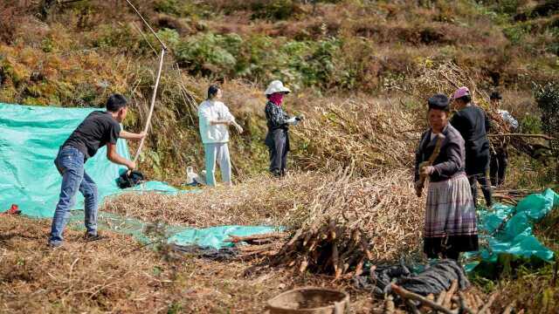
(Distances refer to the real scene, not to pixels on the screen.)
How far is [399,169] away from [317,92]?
6.45 m

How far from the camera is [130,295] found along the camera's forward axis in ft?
13.6

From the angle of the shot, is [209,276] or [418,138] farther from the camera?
[418,138]

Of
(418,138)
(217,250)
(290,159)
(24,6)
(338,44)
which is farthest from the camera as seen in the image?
(338,44)

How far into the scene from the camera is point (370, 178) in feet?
20.9

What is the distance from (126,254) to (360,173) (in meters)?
3.47

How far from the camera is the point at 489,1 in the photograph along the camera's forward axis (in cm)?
2584

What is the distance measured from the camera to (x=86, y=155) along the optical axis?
18.6 ft

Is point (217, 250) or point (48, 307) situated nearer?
point (48, 307)

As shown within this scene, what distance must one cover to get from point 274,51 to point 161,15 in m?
3.87

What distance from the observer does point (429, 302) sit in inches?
141

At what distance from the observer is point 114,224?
21.7ft

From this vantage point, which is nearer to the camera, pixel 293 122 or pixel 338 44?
pixel 293 122

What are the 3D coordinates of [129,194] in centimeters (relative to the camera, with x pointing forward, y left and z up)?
(749, 183, -46)

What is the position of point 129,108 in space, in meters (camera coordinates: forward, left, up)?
(10.08, 2.46, 0.79)

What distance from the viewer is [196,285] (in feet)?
14.5

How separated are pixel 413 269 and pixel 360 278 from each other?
17.1 inches

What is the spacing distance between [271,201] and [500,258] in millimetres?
3082

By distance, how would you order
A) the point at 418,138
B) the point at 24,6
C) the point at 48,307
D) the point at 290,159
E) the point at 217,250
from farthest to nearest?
the point at 24,6
the point at 290,159
the point at 418,138
the point at 217,250
the point at 48,307

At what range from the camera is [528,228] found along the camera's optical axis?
17.0 feet

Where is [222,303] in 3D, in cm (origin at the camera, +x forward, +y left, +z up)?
(415, 39, -99)

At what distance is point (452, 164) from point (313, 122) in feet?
14.6

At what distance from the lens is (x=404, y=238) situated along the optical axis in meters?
5.37
